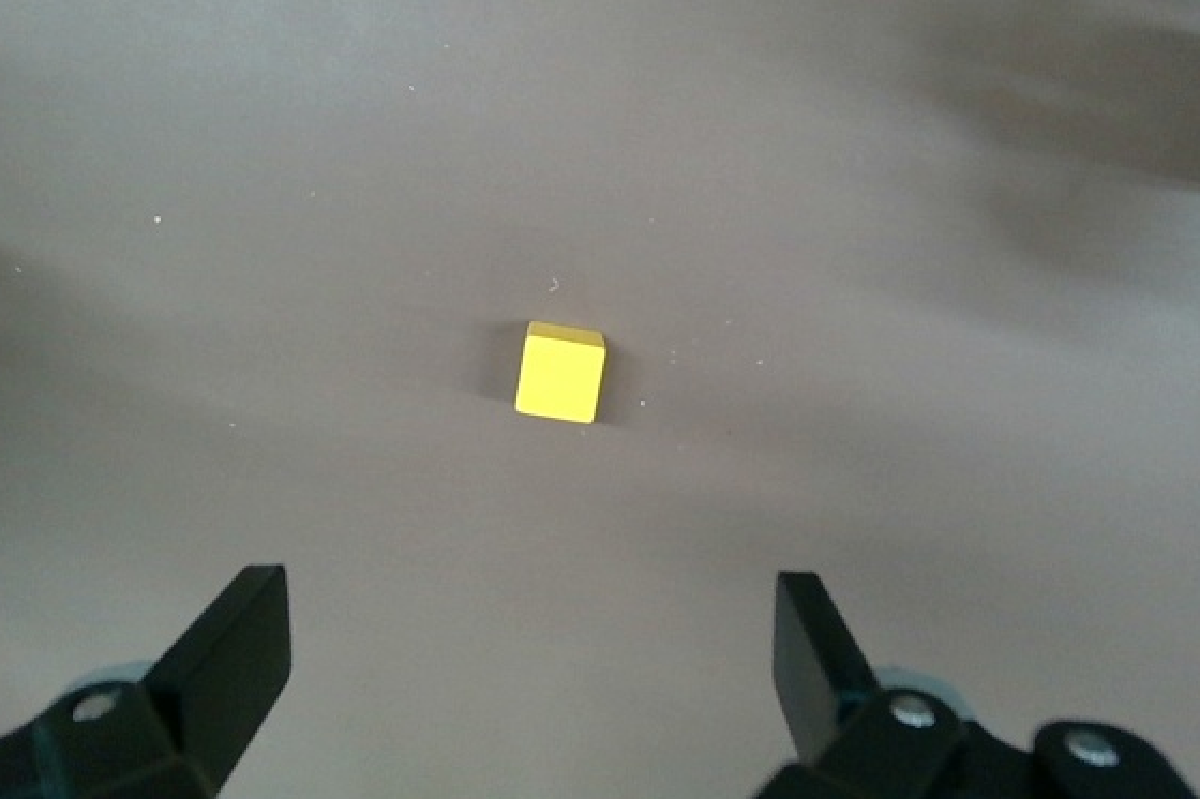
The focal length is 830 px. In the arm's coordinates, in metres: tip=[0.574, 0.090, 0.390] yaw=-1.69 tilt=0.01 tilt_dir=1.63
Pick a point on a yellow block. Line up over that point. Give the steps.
Yellow block: at (562, 356)
Going straight down, the gripper lands at: (581, 309)
Error right in the picture ≈ -0.011 m
Error up in the picture ≈ -0.021 m
Picture right, in the arm's axes = (cos(yaw), sin(yaw)) = (cos(-1.69), sin(-1.69)) = (-0.119, -0.993)
Picture up, in the arm's axes = (-sin(yaw), cos(yaw)) = (0.993, -0.119)
Move = error right × picture right + error up × picture up = -0.011 × (-0.119, -0.993) + (-0.021) × (0.993, -0.119) = (-0.020, 0.013) m
Target = tip + move = (0.574, 0.090) + (-0.020, 0.013) = (0.554, 0.103) m
Length of the move = √((-0.020)² + 0.013²) = 0.024 m
Lined up to begin with (within 0.02 m)? 0.024 ≥ 0.02, so no
